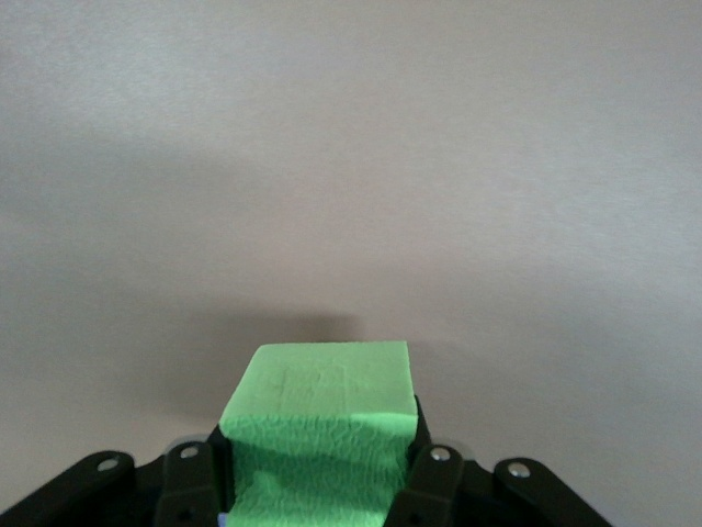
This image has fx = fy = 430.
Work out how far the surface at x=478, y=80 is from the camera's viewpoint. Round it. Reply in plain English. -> The depth is 20 centimeters.
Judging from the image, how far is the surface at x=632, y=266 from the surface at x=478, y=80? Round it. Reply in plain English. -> Looks like 12 centimeters.
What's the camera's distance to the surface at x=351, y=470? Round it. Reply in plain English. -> Its depth is about 12 centimeters.
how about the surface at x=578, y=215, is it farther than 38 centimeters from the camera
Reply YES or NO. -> NO
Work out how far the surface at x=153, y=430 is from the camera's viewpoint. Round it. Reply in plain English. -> Around 23 centimeters.
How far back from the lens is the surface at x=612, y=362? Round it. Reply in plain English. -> The surface at x=612, y=362 sits about 22 centimeters away.
